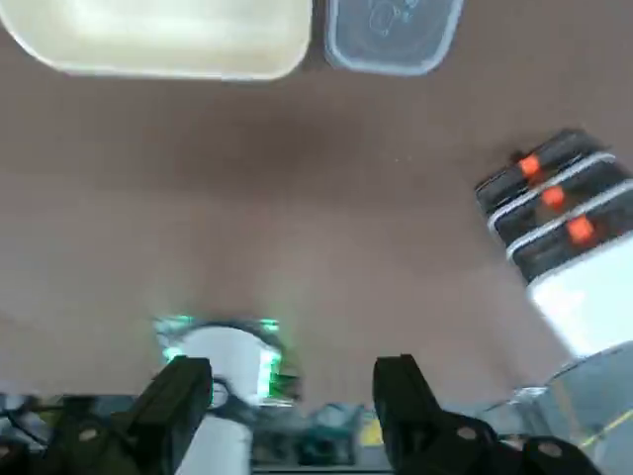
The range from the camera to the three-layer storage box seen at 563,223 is 0.363 meters.
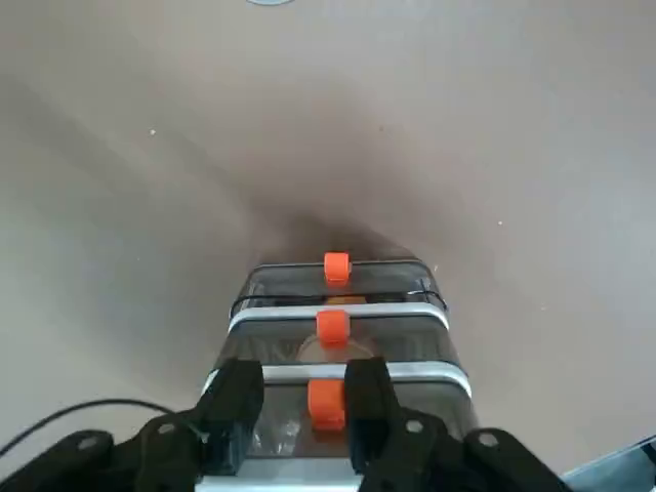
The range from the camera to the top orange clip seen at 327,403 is 0.163 meters.
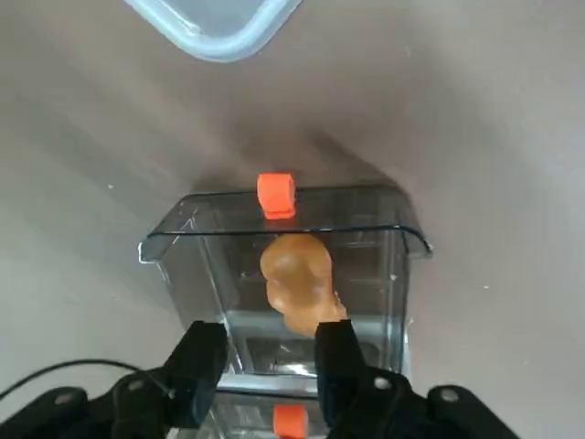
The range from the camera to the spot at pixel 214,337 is 0.126 meters.
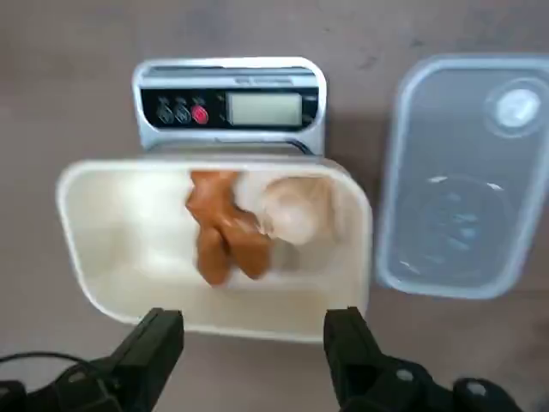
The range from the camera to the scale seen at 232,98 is 0.246 meters.
